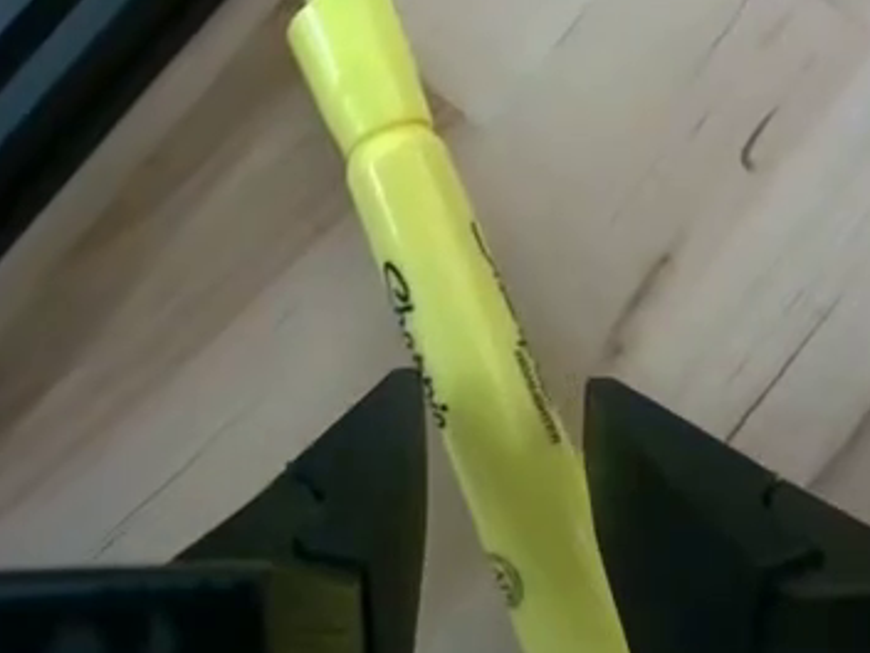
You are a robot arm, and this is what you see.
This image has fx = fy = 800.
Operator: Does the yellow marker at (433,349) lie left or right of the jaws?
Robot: Looks like left.
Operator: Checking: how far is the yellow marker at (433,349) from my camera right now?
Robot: Looks like 11.7 centimetres.
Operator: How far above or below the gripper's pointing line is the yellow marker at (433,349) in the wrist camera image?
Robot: Offset is 0.4 centimetres up.
